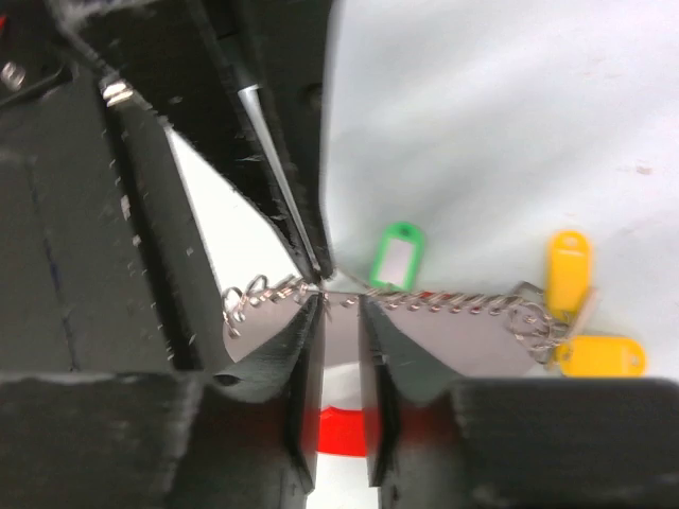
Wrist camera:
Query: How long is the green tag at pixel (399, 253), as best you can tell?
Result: 3.8 cm
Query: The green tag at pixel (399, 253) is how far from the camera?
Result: 23.3 cm
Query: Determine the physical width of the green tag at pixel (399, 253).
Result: 2.4 cm
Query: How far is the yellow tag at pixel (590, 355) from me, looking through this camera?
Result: 20.5 cm
